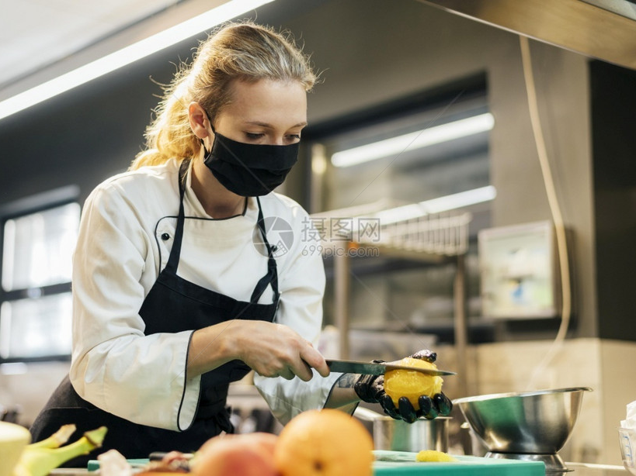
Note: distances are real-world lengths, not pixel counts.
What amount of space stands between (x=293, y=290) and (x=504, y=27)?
0.64m

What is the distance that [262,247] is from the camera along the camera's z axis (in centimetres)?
144

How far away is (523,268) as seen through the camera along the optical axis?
8.86 ft

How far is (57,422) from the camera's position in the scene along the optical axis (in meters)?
1.29

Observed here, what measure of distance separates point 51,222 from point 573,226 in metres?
1.79

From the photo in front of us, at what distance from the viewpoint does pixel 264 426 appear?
298cm

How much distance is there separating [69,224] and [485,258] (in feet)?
5.04

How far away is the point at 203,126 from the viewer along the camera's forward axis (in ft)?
4.45

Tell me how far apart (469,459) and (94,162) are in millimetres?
1089

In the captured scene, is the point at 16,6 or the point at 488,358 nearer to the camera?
the point at 16,6

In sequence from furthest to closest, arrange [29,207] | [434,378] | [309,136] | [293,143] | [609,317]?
[309,136]
[609,317]
[29,207]
[293,143]
[434,378]

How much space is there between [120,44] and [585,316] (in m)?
1.95

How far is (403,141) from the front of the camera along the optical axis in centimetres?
338

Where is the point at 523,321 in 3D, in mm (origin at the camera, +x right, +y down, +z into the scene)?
(783, 318, 2755)

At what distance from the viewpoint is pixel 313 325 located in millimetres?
1484

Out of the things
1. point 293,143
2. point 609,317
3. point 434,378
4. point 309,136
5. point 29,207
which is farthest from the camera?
point 309,136

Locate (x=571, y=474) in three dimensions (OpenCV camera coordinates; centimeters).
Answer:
(39, 37, 112)

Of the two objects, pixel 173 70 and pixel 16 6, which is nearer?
pixel 16 6

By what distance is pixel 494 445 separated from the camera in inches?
46.9

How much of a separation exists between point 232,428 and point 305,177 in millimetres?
2366

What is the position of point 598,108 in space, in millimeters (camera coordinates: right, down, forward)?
(1039, -482, 2685)

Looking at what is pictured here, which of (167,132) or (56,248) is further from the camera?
(56,248)

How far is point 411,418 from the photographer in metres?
1.06
